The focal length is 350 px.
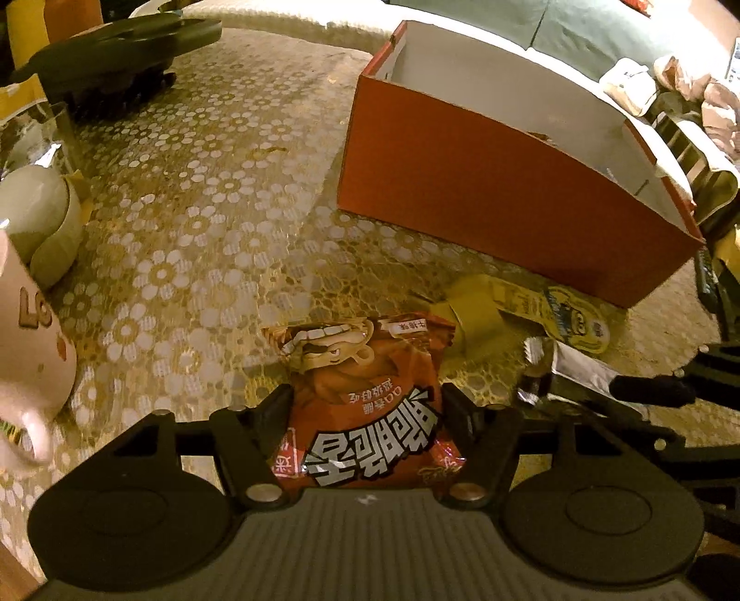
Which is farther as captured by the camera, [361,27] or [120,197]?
[361,27]

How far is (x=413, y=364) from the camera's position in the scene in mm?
147

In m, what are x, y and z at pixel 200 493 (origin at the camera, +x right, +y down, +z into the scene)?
(-0.032, 0.035, 0.054)

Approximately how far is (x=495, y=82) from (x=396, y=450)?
0.371 metres

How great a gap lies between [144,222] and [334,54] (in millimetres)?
392

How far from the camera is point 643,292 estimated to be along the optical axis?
230 millimetres

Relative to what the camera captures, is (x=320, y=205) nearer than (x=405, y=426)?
No

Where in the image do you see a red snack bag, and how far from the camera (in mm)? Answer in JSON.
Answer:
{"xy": [365, 407], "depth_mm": 134}

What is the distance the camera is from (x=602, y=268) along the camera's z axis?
22.3 cm

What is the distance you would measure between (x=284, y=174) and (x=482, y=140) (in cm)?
16.3

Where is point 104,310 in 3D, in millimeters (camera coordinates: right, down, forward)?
(-173, 1, 181)

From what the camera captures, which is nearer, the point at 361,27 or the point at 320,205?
the point at 320,205

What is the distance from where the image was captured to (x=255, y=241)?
0.226 metres

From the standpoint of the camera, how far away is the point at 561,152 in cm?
15.6

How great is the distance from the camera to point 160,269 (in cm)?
20.4

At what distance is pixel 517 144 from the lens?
0.162 m

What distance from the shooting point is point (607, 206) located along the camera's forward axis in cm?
17.3

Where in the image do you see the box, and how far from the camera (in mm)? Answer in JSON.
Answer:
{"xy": [486, 198], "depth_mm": 204}

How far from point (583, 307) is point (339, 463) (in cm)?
22.1
